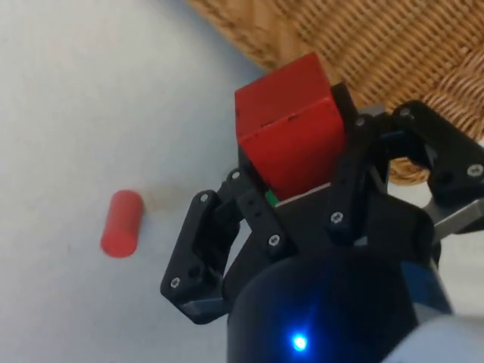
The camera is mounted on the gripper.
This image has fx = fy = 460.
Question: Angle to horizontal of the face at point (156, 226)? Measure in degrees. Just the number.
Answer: 0

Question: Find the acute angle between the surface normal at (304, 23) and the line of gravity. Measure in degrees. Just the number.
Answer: 2

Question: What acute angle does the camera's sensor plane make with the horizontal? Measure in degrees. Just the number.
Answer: 32

